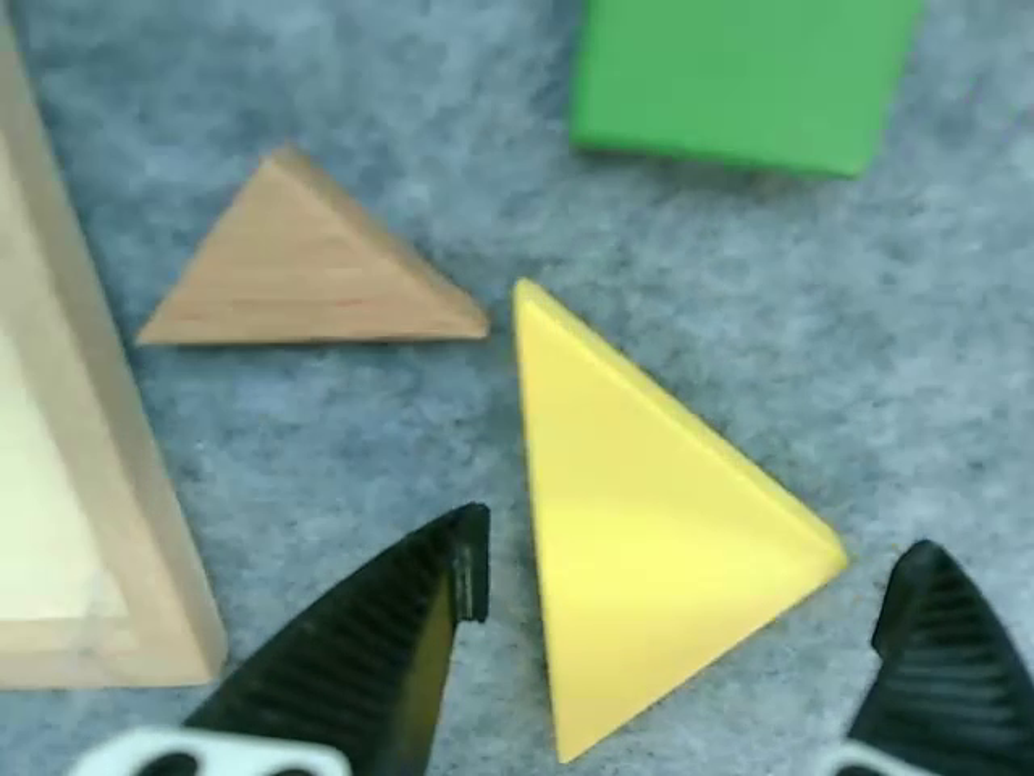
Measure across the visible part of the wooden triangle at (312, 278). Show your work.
True span ≈ 2.3 cm
Opposite edges: (312, 165), (312, 341)
Span in the image = 341 − 165 = 176 px
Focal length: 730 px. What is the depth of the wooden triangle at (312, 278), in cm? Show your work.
Depth = focal length × true span ÷ span in the image = 730 × 2.3 ÷ 176 = 9.5 cm
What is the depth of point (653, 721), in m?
0.15
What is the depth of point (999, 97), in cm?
8.9
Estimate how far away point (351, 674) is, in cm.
8.6
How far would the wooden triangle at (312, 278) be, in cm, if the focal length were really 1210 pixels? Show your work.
Depth = focal length × true span ÷ span in the image = 1210 × 2.3 ÷ 176 = 15.8 cm
